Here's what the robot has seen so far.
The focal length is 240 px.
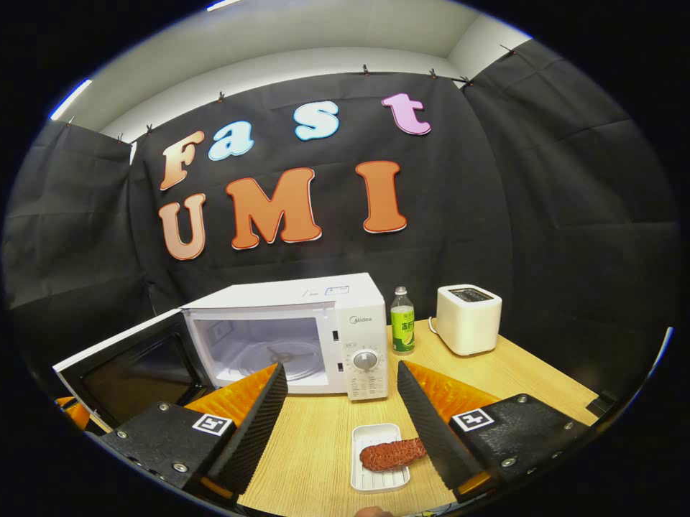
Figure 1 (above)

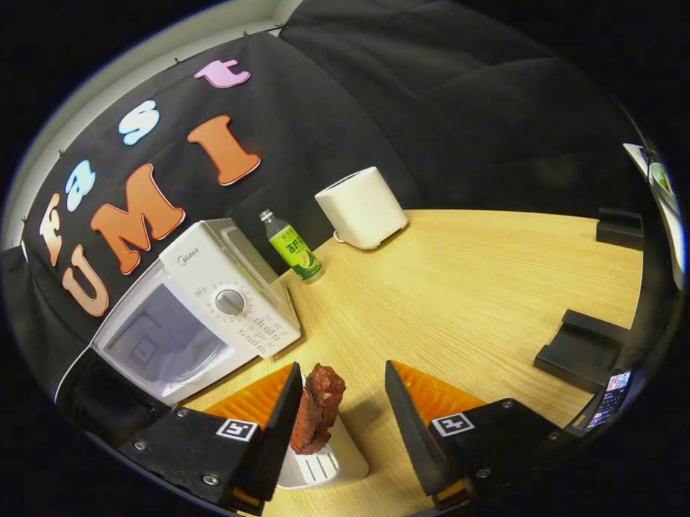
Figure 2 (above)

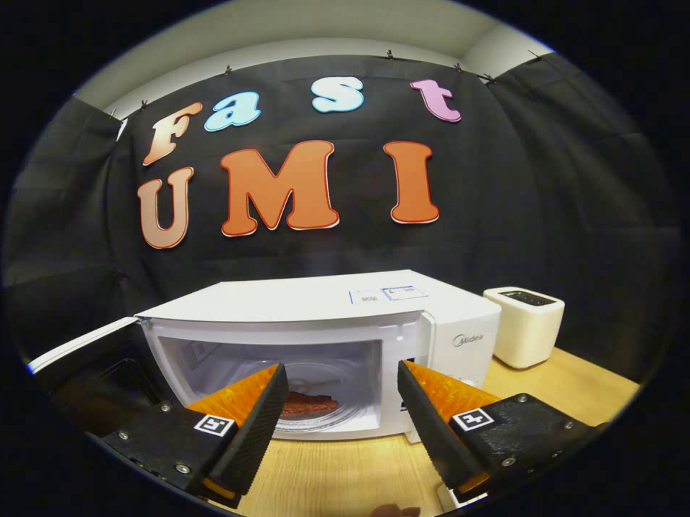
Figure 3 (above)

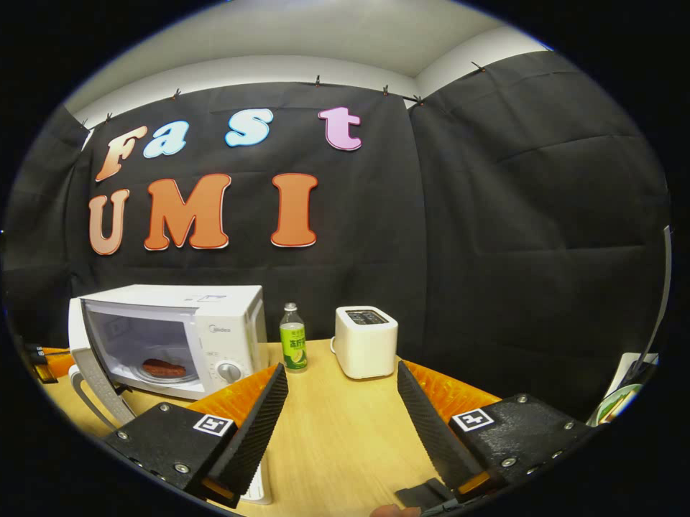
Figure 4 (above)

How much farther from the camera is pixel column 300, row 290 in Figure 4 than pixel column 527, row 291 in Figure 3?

347 mm

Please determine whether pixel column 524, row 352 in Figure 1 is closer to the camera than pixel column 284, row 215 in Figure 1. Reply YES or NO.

YES

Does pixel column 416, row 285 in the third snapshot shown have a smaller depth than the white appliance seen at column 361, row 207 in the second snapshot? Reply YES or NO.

YES

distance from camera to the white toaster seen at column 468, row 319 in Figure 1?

457 mm

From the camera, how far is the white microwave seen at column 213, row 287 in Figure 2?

255 mm

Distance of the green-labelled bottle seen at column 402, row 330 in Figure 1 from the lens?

556 mm

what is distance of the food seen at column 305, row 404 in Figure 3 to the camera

262 mm

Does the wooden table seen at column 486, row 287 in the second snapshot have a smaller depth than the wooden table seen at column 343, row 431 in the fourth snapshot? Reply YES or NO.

YES

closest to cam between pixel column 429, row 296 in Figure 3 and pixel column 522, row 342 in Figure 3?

pixel column 429, row 296 in Figure 3

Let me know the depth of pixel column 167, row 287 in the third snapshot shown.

627 mm

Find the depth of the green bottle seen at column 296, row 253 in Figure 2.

492 mm

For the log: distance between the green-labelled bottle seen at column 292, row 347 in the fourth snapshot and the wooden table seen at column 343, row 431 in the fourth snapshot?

277 mm

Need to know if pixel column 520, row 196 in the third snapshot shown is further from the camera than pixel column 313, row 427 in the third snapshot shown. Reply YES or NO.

YES

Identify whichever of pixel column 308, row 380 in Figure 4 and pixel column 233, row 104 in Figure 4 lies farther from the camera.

pixel column 233, row 104 in Figure 4

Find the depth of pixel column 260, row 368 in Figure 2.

321 mm

